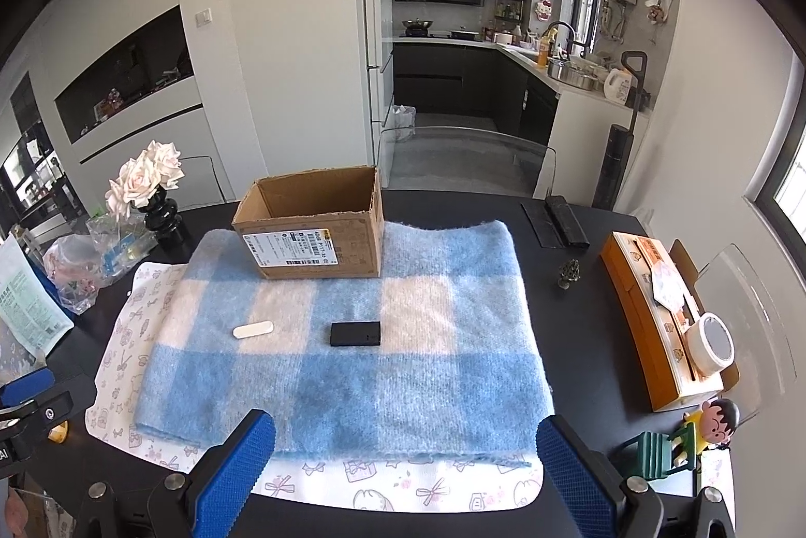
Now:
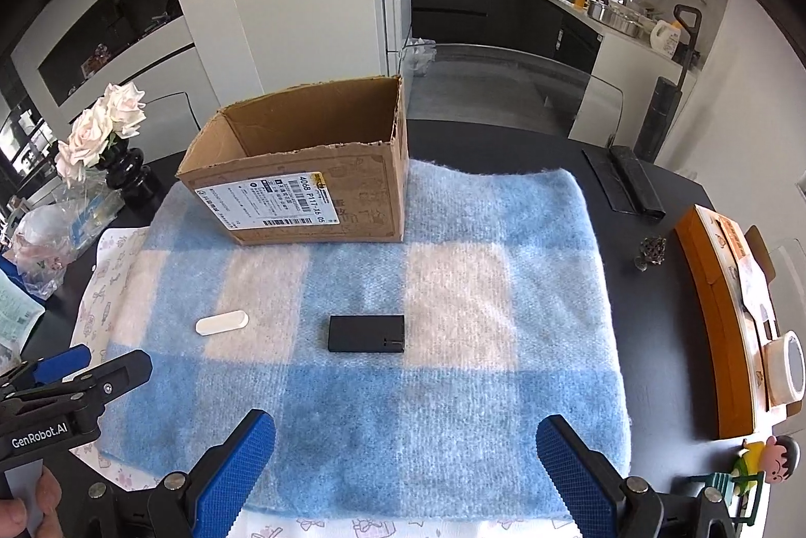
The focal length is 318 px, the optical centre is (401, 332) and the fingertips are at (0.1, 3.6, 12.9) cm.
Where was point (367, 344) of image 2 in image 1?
[355, 340]
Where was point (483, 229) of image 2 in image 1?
[434, 266]
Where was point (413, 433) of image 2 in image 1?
[386, 392]
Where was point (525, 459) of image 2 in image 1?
[465, 411]
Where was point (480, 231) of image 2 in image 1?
[432, 268]
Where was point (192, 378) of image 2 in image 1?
[229, 366]
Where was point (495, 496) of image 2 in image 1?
[445, 436]
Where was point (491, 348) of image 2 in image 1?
[438, 340]
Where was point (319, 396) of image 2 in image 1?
[323, 372]
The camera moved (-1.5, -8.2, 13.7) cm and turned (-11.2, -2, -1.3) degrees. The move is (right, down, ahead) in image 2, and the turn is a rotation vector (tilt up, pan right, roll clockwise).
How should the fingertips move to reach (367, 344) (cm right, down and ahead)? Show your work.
In image 1: (355, 340)
Lens distortion: small
Corrected for the turn = (355, 340) rotated by (11.2, 2, 1.3) degrees = (366, 276)
Shift in y = 276 - 344 = -68 px
Pixels from centre = 276 - 332 = -56 px
Depth = (focal length * move down - pixels from centre * move ahead) / shift = (318 * (-8.2) - (-56) * 13.7) / (-68) = (-2607.6 - (-767.2)) / (-68) = -1840.4 / (-68) = 27.1 cm
Right of the camera = (x - centre x) * depth / focal length = (367 - 401) * 27.1 / 318 = -2.9 cm
Down from the camera = (y - centre y) * depth / focal length = (344 - 332) * 27.1 / 318 = 1.0 cm
Offset = (right, down, depth) - fingertips = (-2.9, 1.0, 27.1) - (0.1, 3.6, 12.9) = (-3.0, -2.6, 14.2) cm
Between the fingers? no
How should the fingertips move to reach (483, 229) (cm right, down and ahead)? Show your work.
In image 1: (434, 266)
Lens distortion: too large to triangulate
Depth ~ 30.4 cm
Right of the camera ~ 8.3 cm
Down from the camera ~ -10.4 cm
Offset = (right, down, depth) - fingertips = (8.3, -10.4, 30.4) - (0.1, 3.6, 12.9) = (8.2, -14.0, 17.5) cm
Between the fingers? no
